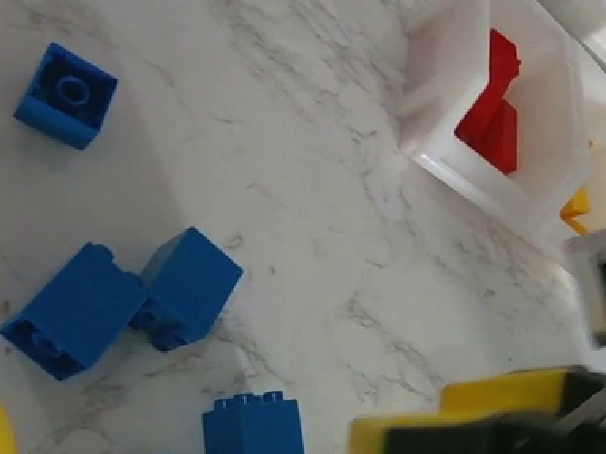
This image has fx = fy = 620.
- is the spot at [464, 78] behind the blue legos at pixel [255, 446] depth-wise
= yes
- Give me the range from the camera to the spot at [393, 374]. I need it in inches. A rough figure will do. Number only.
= 14
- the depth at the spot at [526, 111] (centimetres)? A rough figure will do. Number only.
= 51
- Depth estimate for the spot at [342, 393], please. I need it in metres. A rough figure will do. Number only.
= 0.34
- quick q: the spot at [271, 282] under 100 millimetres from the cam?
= no
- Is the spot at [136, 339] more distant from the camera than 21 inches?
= no
